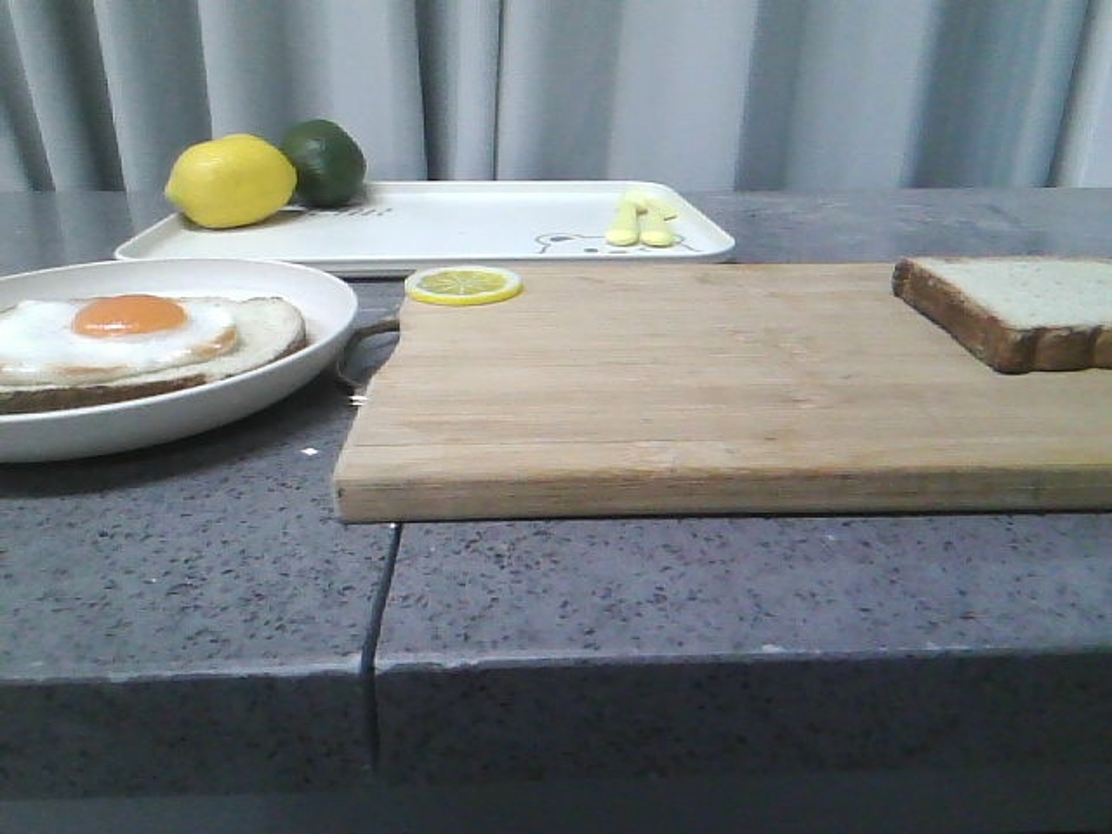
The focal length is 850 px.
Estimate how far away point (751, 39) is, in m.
0.771
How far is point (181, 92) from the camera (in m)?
0.810
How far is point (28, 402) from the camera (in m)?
0.302
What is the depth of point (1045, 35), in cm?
76.1
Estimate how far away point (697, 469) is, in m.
0.256
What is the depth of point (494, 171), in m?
0.783
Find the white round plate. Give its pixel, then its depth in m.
(327, 310), 0.394 m
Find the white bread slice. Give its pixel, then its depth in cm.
(1010, 330), 32.0 cm
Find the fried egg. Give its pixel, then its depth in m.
(63, 339), 0.333 m
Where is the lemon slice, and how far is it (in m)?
(501, 285), 0.412 m
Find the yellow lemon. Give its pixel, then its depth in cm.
(225, 181), 58.9 cm
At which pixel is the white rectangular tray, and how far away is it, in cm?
(608, 233), 57.0 cm
